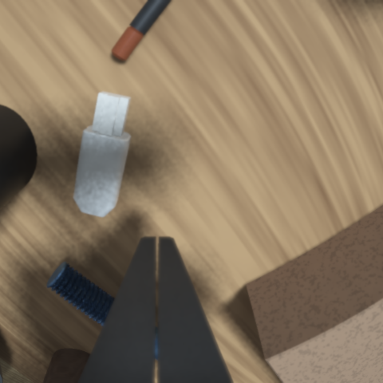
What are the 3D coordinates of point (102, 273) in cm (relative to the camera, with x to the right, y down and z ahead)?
(-4.5, 4.2, 15.2)

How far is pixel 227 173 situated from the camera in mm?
134

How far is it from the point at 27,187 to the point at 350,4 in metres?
0.17

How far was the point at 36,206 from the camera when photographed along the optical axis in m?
0.14

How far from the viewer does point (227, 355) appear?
0.602 feet

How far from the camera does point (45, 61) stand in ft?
0.36

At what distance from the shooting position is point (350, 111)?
0.13 m

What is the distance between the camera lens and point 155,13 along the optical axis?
3.98 inches

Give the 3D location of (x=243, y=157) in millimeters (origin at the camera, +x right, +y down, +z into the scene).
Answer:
(22, -14, 132)

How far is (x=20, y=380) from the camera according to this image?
19.8 cm

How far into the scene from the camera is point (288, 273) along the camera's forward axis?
0.482 feet

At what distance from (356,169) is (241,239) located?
0.215ft

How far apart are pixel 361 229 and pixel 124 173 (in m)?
0.12

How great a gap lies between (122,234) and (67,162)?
4.2 centimetres

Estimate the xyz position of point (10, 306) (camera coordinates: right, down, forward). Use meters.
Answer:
(-0.110, 0.073, 0.162)

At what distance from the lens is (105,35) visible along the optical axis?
4.28 inches
